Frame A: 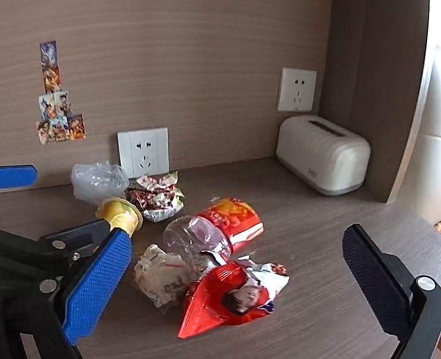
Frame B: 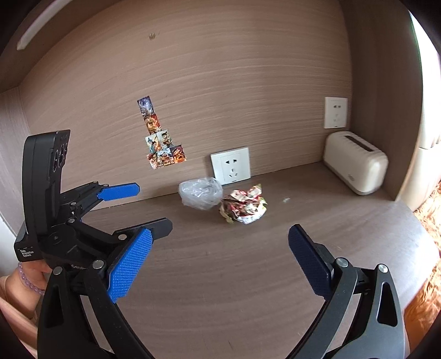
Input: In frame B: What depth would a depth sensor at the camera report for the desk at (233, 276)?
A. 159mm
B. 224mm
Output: B. 224mm
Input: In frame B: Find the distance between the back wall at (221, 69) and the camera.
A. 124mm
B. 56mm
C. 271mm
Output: C. 271mm
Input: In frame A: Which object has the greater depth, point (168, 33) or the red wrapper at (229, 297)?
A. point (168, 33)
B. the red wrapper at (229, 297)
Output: A. point (168, 33)
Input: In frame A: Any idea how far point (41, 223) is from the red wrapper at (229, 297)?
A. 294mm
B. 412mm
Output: A. 294mm
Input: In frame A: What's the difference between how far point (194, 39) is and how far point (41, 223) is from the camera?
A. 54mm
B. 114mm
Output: A. 54mm
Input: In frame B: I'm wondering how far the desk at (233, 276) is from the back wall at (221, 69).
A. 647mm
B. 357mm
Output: B. 357mm
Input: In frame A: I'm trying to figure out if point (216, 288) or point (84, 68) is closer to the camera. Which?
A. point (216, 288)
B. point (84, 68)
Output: A. point (216, 288)
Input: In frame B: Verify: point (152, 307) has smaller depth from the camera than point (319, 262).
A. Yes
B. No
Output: B. No
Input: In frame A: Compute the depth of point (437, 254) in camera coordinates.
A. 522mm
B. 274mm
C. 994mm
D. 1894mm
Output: B. 274mm
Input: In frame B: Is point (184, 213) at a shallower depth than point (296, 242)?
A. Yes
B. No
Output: B. No
